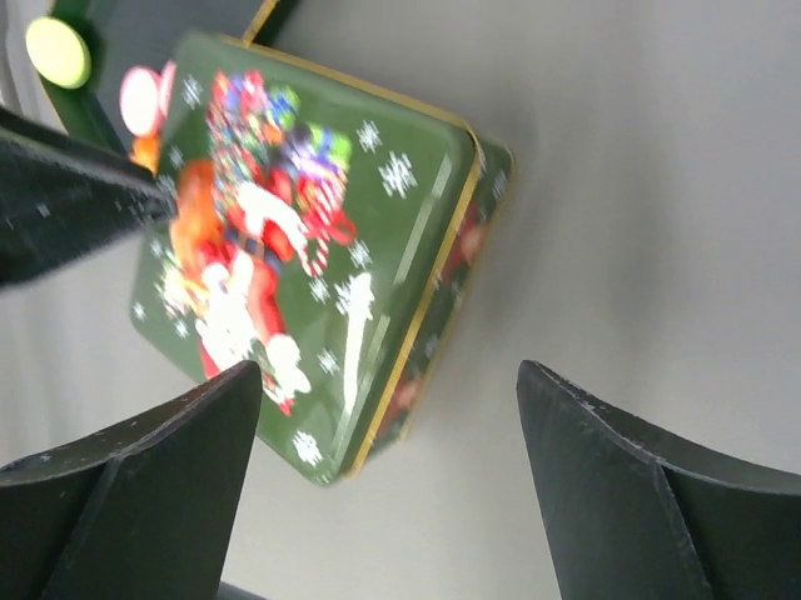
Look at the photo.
- If the end effector travels 40 centimeters straight along where it's pointed, does it stop short of the green cookie?
= no
- How far would my fingertips travel in a straight line to get to the tin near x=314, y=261? (in cm) Just the number.
= 7.5
- lateral offset of the green cookie from the gripper fingers? (in cm)
= left 25.3
